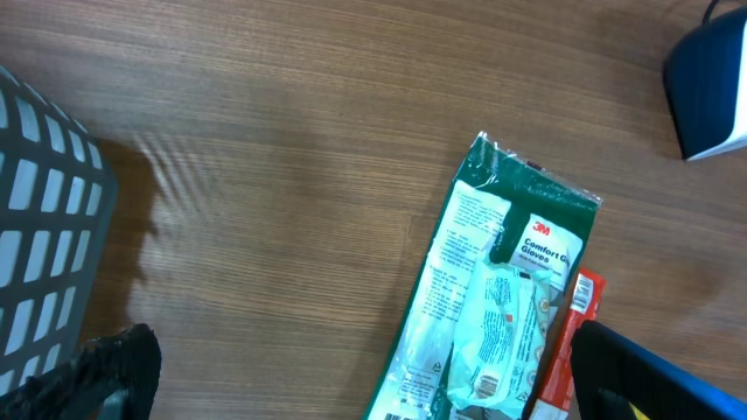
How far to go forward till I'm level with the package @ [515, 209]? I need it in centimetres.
The package @ [515, 209]: 22.3 centimetres.
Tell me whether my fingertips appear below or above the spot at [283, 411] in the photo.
In the photo, the fingertips are above the spot at [283, 411].
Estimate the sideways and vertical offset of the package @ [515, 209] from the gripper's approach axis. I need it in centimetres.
The gripper should go 12.2 centimetres right and 7.0 centimetres down.
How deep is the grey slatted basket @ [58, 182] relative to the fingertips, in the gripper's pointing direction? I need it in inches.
4.7 inches along the approach axis.
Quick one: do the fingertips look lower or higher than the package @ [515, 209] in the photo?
The fingertips are lower in the photo.
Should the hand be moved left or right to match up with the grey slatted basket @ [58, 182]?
For the grey slatted basket @ [58, 182], it's left.
